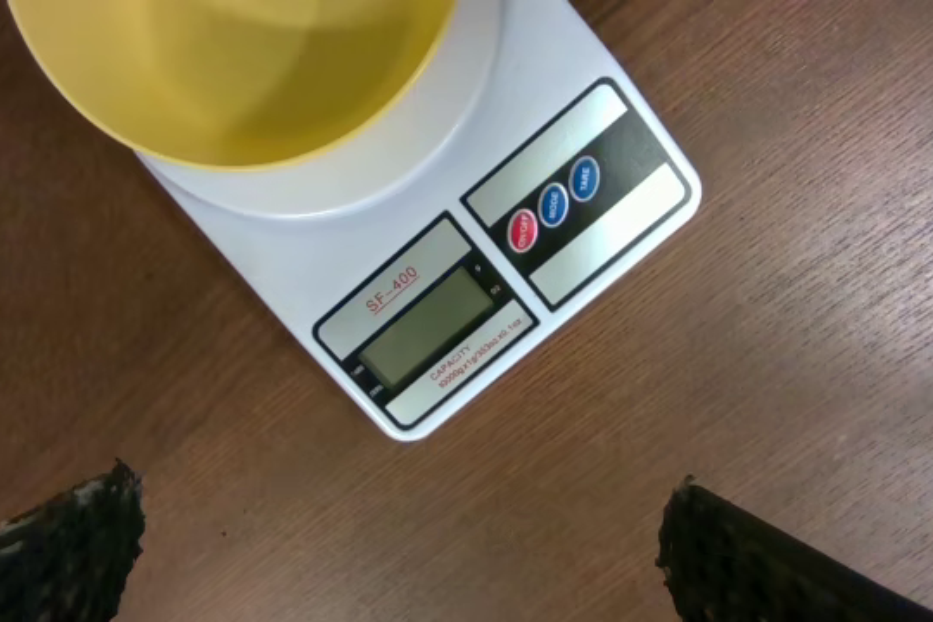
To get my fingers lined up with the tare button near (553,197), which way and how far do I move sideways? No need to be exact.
52 millimetres to the right

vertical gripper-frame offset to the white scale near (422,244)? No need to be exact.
4 millimetres up

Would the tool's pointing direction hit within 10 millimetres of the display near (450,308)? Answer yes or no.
No

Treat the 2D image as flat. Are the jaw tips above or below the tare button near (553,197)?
Below

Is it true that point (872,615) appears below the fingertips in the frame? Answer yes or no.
Yes

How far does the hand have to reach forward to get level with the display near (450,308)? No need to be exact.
119 millimetres

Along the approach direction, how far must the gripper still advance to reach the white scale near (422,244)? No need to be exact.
124 millimetres

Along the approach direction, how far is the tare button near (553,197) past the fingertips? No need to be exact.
131 millimetres

